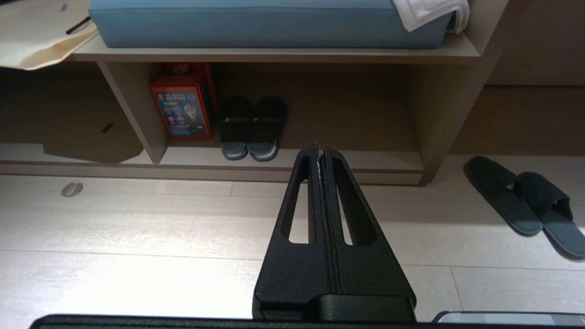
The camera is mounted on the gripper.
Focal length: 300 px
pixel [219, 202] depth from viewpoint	88 cm
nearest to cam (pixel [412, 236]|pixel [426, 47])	pixel [426, 47]
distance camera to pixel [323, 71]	117 cm
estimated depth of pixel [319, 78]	115 cm
